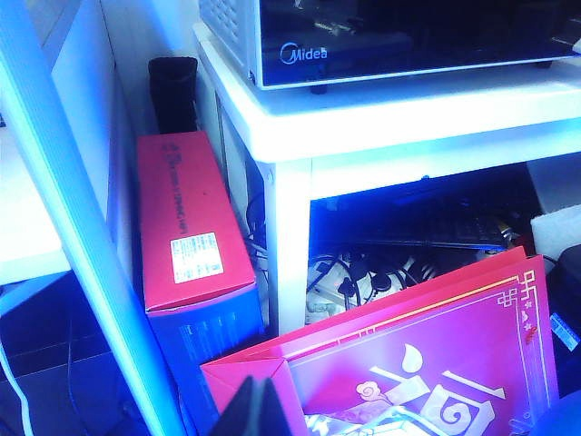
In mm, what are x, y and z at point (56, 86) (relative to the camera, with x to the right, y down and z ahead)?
(-173, -95, 296)

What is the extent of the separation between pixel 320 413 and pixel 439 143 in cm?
33.1

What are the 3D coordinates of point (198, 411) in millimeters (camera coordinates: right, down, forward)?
(-119, 228, 492)

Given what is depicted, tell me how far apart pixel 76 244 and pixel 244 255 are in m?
0.19

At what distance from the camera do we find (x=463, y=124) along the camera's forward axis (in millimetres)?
387

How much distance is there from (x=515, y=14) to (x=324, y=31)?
182 millimetres

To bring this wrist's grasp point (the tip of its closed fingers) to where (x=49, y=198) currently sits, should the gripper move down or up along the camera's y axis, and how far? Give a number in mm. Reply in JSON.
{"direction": "up", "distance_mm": 51}

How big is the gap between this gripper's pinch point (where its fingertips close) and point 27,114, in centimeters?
23.0

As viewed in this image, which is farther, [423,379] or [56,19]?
[423,379]

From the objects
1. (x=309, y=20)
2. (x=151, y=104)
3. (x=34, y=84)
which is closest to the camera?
(x=34, y=84)

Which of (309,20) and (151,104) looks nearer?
(309,20)

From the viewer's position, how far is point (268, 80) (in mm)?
330

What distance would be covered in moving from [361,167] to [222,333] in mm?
226

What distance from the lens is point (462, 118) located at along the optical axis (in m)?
0.38

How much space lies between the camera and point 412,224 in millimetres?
749

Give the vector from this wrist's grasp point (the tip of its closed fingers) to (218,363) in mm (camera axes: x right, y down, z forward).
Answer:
(-72, 110, 327)

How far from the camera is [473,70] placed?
0.44 metres

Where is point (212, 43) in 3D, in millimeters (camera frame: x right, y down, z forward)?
(-116, -238, 561)

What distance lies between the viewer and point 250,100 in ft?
1.25

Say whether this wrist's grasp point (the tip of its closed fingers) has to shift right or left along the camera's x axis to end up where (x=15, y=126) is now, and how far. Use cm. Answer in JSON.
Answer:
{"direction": "left", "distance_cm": 15.5}

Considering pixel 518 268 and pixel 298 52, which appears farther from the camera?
pixel 518 268

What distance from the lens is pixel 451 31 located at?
0.36 meters

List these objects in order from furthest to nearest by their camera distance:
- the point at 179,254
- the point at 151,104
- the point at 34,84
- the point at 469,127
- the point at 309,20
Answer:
the point at 151,104
the point at 179,254
the point at 469,127
the point at 309,20
the point at 34,84

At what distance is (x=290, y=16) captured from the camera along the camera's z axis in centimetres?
31.1

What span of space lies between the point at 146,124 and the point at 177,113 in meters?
0.11

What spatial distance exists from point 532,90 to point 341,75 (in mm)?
196

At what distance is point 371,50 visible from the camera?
34.5 cm
